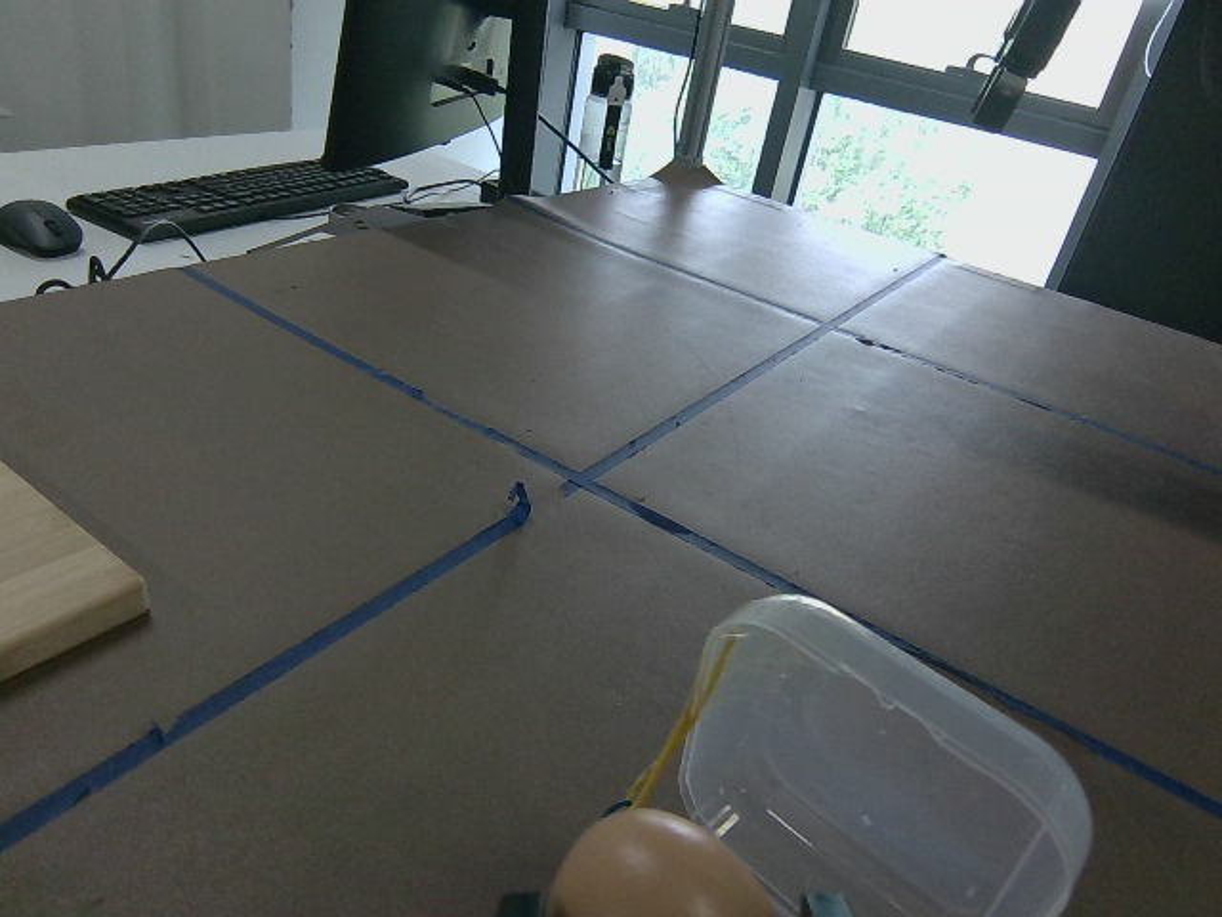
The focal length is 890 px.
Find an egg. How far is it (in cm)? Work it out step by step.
Position in the image: (642, 860)
Opposite edges: (562, 862), (743, 862)
Span in pixels = 743 - 562 = 181 px
True span ~ 3.5 cm
Depth = focal length * true span / span in pixels = 890 * 3.5 / 181 = 17.2 cm
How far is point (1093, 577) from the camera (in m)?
0.53
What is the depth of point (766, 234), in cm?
108.2
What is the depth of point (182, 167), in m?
1.24
